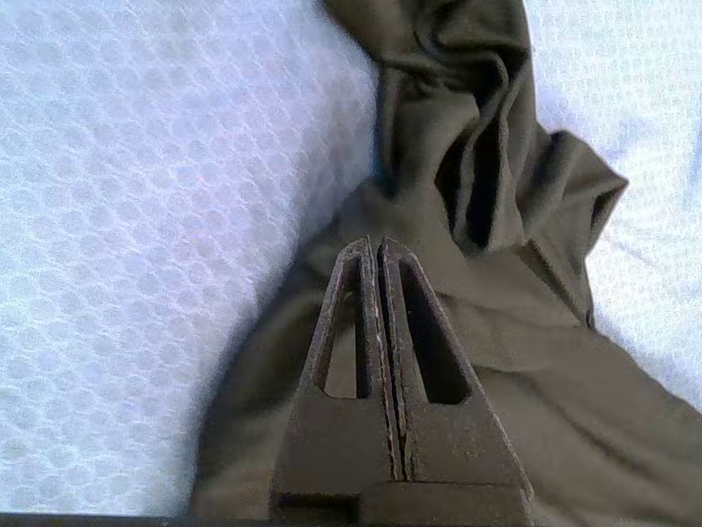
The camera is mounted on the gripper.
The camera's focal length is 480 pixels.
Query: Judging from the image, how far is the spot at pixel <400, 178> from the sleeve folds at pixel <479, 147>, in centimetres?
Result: About 3.4 cm, straight-line.
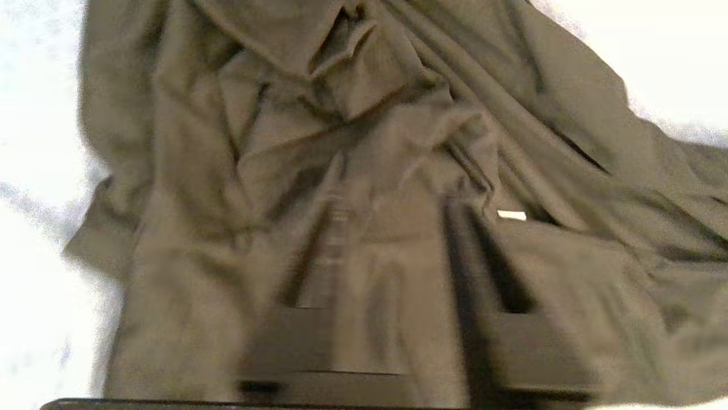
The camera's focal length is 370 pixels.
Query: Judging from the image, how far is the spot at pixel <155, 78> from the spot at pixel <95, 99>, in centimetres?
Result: About 2.9 cm, straight-line.
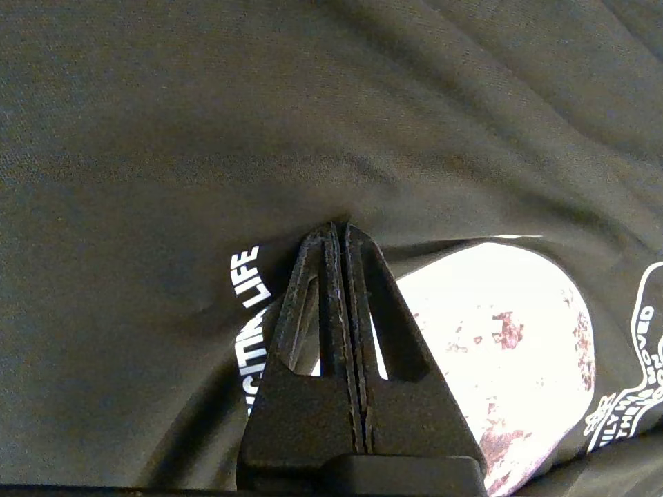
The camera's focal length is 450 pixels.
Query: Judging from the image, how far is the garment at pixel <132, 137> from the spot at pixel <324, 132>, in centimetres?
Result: About 4.3 cm, straight-line.
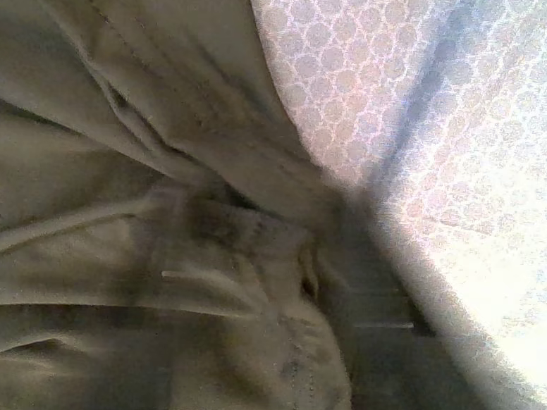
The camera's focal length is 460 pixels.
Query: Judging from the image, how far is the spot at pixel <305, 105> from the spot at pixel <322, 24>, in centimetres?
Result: About 2.3 cm, straight-line.
